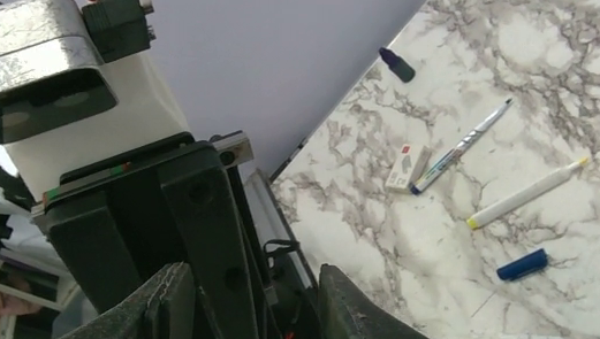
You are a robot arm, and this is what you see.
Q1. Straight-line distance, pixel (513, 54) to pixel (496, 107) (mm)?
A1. about 66mm

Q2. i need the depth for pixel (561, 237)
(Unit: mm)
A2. about 416mm

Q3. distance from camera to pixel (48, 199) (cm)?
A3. about 16.0cm

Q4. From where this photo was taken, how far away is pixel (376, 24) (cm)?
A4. about 76.8cm

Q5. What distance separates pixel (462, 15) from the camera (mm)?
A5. about 642mm

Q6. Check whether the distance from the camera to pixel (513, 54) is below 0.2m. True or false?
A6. false

